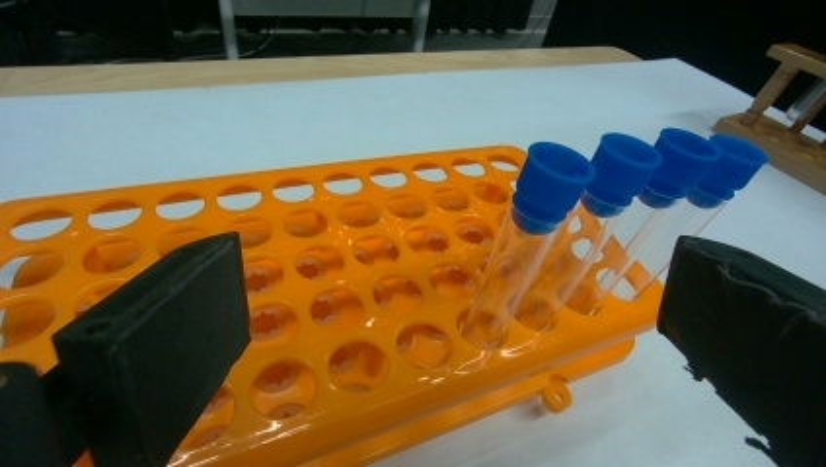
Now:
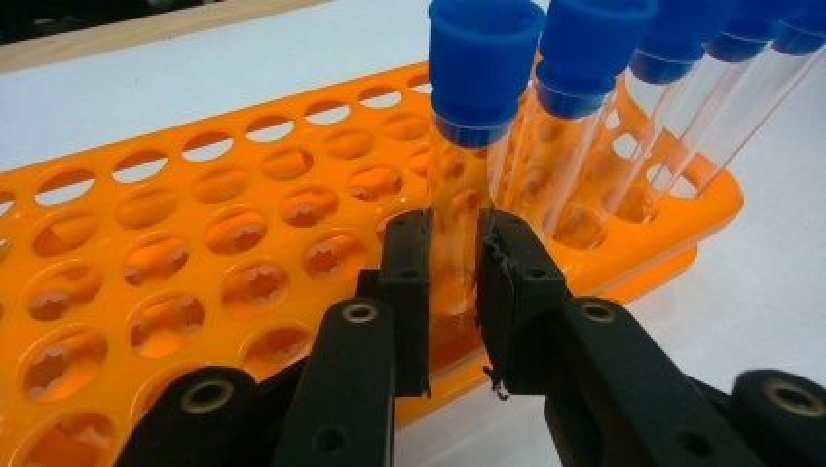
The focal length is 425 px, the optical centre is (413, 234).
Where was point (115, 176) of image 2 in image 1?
[158, 211]
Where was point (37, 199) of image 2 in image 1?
[90, 222]
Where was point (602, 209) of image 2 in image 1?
[557, 298]
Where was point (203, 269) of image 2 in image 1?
hidden
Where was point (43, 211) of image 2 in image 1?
[95, 233]
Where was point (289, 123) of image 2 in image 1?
[309, 187]
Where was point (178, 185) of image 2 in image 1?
[212, 228]
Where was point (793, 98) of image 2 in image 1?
[730, 224]
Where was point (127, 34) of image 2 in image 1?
[165, 75]
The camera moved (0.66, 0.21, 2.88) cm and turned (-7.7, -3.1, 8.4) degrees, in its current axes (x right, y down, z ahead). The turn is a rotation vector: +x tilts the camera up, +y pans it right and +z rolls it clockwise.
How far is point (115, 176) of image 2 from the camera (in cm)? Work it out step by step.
Match in image 1: (158, 211)
Lens distortion: small
Corrected for the turn = (158, 211) rotated by (7.7, 3.1, -8.4) degrees = (181, 190)
Disparity in x = 181 - 115 = 66 px
Pixels from centre = 181 - 413 = -232 px
Depth = (focal length * move right - pixels from centre * move ahead) / disparity = (425 * 0.66 - (-232) * 2.88) / 66 = (280.5 - (-668.16)) / 66 = 948.66 / 66 = 14.4 cm
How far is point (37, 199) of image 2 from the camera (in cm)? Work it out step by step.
Match in image 1: (90, 222)
Lens distortion: small
Corrected for the turn = (90, 222) rotated by (7.7, 3.1, -8.4) degrees = (121, 210)
Disparity in x = 121 - 37 = 84 px
Pixels from centre = 121 - 413 = -292 px
Depth = (focal length * move right - pixels from centre * move ahead) / disparity = (425 * 0.66 - (-292) * 2.88) / 84 = (280.5 - (-840.96)) / 84 = 1121.46 / 84 = 13.4 cm
